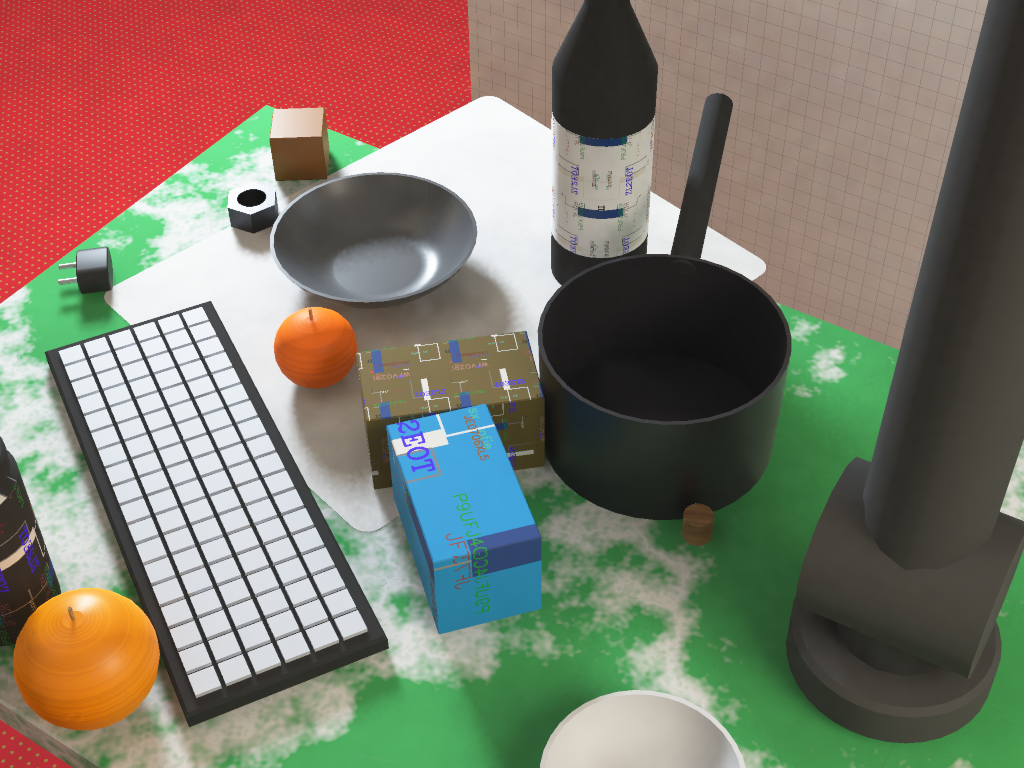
the cylinder at 697,524 camera depth: 1001 millimetres
the pot at 664,367 z-depth: 1132 millimetres
deeper object, the nut at 252,207 vs pixel 1009,408: The nut at 252,207
distance camera to the block at 299,144: 1284 millimetres
distance from camera to pixel 56,710: 876 millimetres
3D distance between the pot at 664,367 and pixel 260,295: 325 millimetres
measured depth of pixel 518,236: 1252 millimetres
closer to viewer pixel 427,289 vs pixel 462,142: Pixel 427,289
